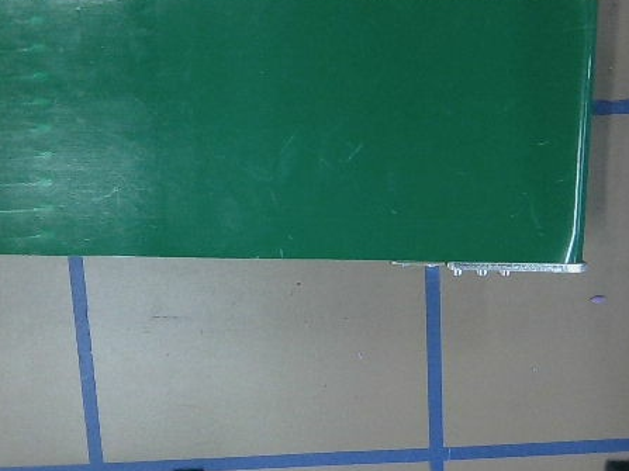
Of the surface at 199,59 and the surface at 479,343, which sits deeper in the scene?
surface at 479,343
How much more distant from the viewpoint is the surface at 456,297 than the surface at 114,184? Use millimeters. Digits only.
65
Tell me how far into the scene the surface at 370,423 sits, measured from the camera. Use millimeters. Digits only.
455
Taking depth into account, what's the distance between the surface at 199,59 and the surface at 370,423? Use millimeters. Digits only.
268
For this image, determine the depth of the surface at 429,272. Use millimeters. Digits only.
437
